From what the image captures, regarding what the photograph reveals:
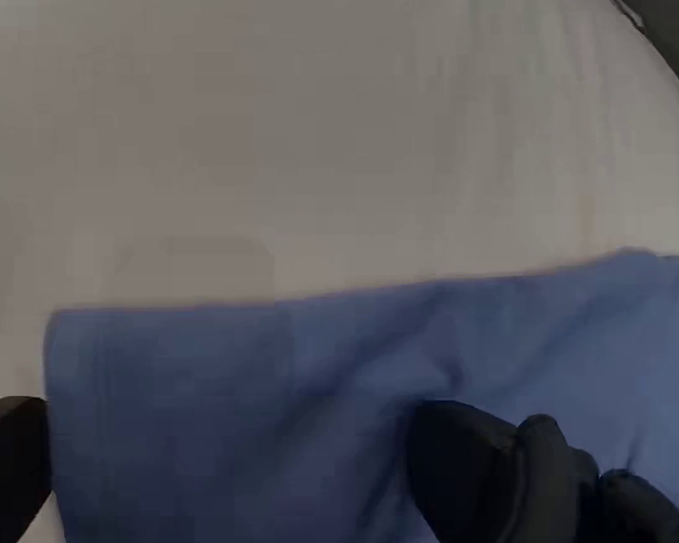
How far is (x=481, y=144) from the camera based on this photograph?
0.420ft

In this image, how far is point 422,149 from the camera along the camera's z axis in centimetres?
11.6

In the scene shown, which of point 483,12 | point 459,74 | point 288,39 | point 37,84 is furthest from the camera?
point 483,12

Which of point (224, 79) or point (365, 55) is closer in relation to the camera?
point (224, 79)

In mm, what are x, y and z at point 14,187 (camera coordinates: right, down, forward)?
(-90, -23, 68)

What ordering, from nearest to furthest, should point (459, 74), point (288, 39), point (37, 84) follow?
point (37, 84), point (288, 39), point (459, 74)

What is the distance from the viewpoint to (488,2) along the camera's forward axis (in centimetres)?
20.6

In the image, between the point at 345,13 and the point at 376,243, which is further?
the point at 345,13

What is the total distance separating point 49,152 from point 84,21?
0.218ft

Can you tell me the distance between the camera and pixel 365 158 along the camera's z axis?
107 mm

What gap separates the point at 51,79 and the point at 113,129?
3.6cm

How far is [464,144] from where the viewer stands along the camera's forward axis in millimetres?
124

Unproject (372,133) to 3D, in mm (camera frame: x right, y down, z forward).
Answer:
(12, -44, 111)

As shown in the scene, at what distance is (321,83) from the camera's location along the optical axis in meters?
0.11

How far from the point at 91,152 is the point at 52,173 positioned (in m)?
0.01

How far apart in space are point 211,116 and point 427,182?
71 millimetres

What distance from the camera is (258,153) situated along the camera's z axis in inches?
3.77

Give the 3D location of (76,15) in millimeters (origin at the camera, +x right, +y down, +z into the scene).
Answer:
(-98, -103, 88)

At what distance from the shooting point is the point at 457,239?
11.1cm

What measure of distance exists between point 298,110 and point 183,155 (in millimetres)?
40

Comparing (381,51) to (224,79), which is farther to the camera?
(381,51)

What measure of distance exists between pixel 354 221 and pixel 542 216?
0.264 feet

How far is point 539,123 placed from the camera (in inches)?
6.03
